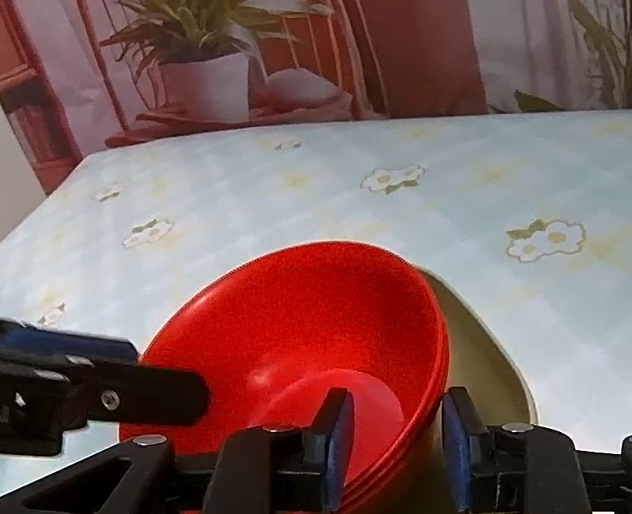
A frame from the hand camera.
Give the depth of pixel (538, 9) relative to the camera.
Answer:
Approximately 46.7 centimetres.
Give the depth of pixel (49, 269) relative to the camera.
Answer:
Approximately 48.7 centimetres.
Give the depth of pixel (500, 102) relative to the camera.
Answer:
Approximately 54.4 centimetres.
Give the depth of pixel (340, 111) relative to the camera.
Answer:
Approximately 64.2 centimetres.
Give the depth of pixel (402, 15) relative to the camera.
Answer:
Approximately 53.5 centimetres.
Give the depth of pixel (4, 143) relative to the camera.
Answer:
Approximately 109.0 centimetres.
